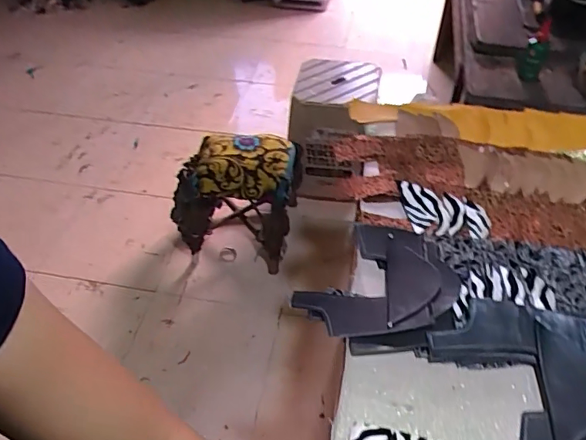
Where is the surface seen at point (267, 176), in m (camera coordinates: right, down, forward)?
(-0.074, -0.125, 1.442)

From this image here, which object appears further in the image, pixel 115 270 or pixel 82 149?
pixel 82 149

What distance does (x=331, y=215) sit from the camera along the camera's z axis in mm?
1852

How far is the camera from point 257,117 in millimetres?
2321

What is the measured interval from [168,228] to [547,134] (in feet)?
4.094

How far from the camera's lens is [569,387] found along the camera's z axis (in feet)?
1.840

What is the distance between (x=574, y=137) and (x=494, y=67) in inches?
10.09

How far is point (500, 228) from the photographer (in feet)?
2.455

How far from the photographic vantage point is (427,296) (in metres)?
0.646

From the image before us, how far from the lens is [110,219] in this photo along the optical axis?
6.213 feet

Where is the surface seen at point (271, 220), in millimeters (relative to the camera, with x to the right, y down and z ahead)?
(-66, 1, 1572)

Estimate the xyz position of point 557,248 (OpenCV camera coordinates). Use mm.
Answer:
(373, 41, 707)

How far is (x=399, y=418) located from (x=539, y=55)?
0.805m

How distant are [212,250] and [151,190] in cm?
41.6

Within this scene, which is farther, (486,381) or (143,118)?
(143,118)

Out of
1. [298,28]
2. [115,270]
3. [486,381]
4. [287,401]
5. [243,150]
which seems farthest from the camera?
[298,28]

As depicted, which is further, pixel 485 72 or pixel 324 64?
pixel 324 64

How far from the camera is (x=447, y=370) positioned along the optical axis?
1.957ft

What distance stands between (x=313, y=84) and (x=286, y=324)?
815 millimetres

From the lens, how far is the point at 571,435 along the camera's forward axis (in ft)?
1.721

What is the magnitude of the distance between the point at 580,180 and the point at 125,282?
4.456 feet

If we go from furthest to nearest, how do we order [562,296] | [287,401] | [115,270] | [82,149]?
[82,149] → [115,270] → [287,401] → [562,296]

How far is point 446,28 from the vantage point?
7.936 ft
